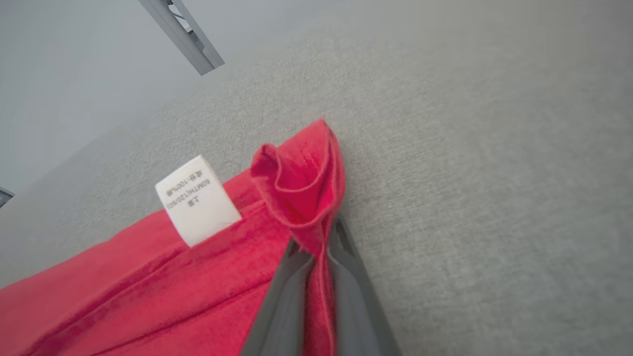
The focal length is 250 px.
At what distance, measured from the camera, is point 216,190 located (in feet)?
0.349

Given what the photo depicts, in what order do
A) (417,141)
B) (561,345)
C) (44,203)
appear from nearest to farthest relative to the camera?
(561,345)
(417,141)
(44,203)

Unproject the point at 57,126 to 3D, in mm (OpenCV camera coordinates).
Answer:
(-738, -148, 698)

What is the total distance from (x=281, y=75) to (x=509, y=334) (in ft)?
0.669

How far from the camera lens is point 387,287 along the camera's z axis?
0.084 m

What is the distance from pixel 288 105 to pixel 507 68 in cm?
12.3

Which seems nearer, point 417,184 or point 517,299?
point 517,299

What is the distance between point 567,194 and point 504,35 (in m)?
0.104

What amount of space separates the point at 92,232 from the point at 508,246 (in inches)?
9.63

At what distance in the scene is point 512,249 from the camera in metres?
0.076

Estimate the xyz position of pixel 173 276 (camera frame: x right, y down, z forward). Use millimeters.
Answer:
(-64, 44, 108)

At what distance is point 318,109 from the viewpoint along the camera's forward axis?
156 mm

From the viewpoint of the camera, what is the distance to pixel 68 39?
542mm

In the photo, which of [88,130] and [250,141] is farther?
[88,130]

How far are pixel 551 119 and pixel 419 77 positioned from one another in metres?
0.067

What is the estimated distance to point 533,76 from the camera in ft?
0.375

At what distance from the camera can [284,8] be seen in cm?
53.8

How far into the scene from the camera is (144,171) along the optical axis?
198 mm

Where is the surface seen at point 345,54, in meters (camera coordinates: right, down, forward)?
(0.021, -0.090, 0.188)

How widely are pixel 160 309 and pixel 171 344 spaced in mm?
16

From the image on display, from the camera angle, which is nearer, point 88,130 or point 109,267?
point 109,267

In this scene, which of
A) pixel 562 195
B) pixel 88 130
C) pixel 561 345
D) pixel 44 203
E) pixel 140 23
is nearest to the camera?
pixel 561 345

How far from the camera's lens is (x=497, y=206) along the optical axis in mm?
86
